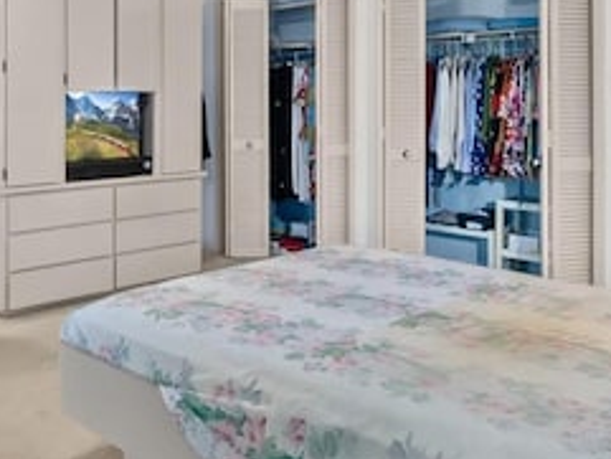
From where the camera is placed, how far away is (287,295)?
259cm

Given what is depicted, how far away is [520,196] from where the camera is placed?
215 inches

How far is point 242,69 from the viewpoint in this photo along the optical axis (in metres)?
5.57

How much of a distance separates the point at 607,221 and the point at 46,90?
3.17 m

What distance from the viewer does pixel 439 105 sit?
5.27m

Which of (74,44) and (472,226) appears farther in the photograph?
(472,226)

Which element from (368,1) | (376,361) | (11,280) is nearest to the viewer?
(376,361)

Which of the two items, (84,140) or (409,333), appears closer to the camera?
(409,333)

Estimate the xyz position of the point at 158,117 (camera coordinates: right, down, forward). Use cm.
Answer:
(-101, -76, 475)

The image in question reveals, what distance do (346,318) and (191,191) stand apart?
2.87 meters

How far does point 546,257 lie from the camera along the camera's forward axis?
4.46 metres

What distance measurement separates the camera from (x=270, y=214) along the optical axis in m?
5.91

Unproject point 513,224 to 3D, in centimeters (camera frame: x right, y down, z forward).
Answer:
(136, -8, 543)

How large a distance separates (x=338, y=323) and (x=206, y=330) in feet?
1.34

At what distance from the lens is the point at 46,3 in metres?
3.93

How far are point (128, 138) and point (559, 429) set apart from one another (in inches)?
142

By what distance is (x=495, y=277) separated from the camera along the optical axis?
2.95 meters

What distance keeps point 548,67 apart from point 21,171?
3.06 m

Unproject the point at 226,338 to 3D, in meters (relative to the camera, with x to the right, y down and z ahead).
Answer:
(-0.24, 0.31, 2.13)

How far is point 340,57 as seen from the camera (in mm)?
5162

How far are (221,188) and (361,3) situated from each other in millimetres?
1868

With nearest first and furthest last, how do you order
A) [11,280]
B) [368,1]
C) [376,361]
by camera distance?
[376,361], [11,280], [368,1]

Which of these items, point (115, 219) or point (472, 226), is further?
point (472, 226)
